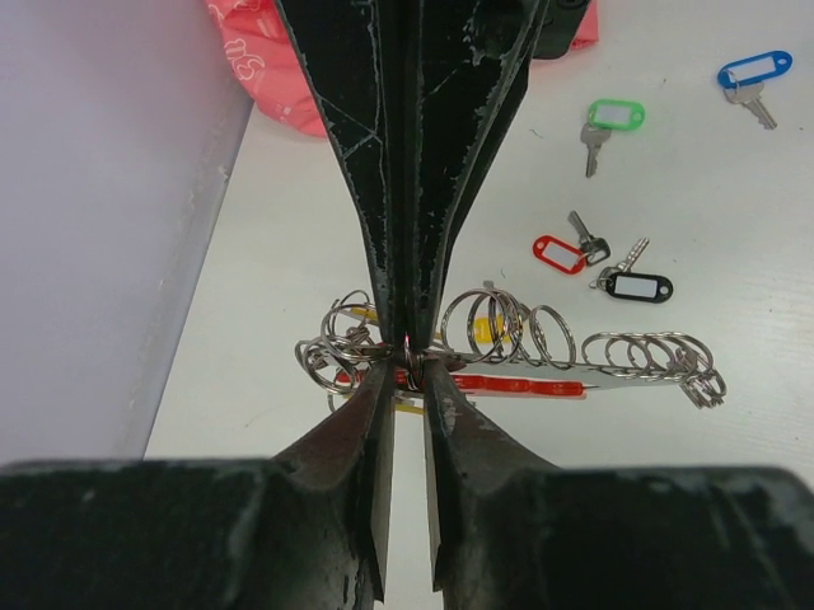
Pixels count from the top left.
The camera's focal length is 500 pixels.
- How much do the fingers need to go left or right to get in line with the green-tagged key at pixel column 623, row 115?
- right 18.0 cm
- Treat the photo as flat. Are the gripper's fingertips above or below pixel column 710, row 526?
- above
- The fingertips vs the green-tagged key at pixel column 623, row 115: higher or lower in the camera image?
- lower
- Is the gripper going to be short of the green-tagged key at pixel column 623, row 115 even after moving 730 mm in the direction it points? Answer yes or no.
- no
